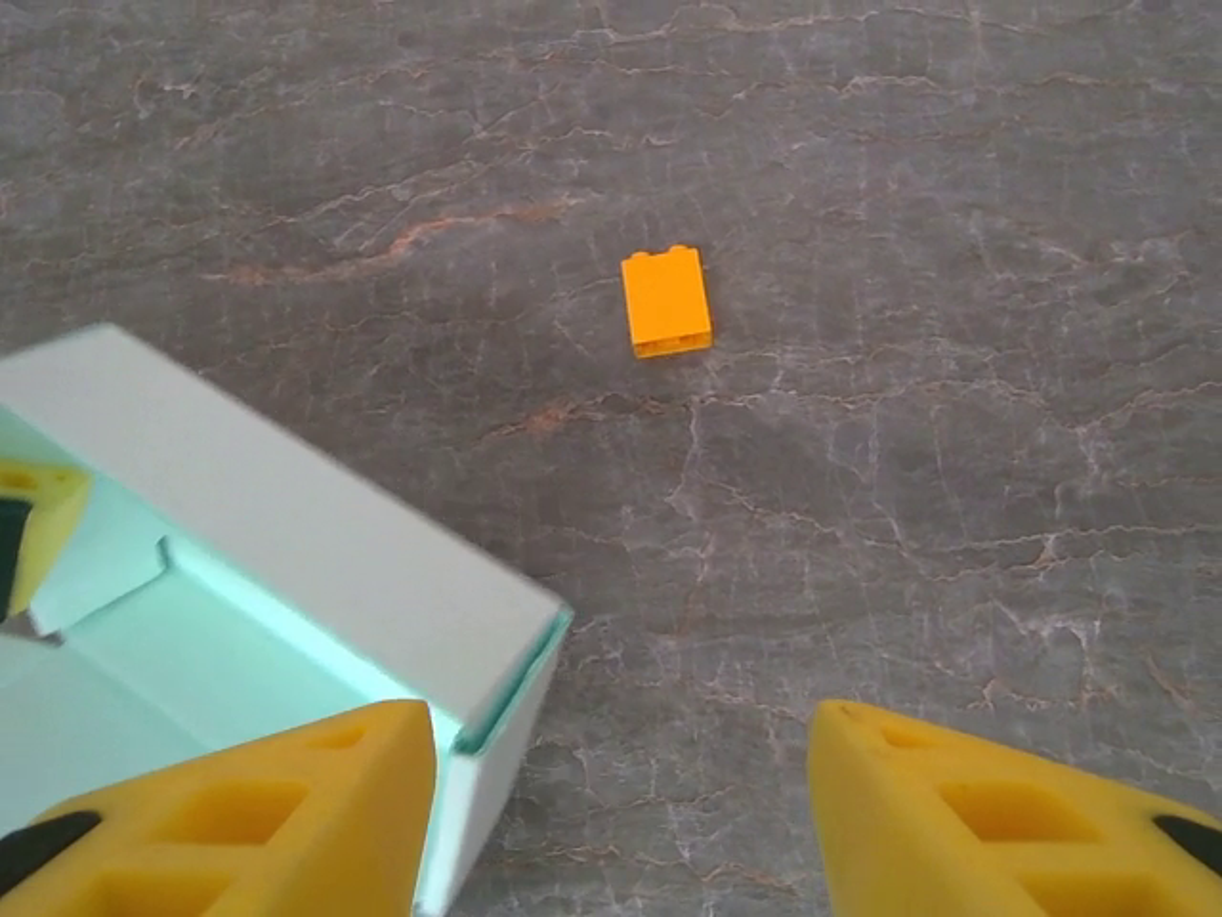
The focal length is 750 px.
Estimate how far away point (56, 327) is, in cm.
35.6
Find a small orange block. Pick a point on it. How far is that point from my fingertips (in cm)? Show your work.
Where the fingertips would meet: at (621, 733), depth ≈ 9.3 cm
Small orange block: at (663, 285), depth ≈ 30.2 cm
Forward = object depth - fingertip depth = 30.2 - 9.3 = 20.9 cm
Right of the fingertips ≈ 1.8 cm
Down from the fingertips ≈ -10.3 cm
Total distance = √(forward² + right² + down²) = √(20.9² + 1.8² + (-10.3)²) = 23.4 cm
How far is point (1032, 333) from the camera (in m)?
0.29
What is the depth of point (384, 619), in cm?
15.2
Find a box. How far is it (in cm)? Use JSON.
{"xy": [188, 602], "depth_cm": 25.8}
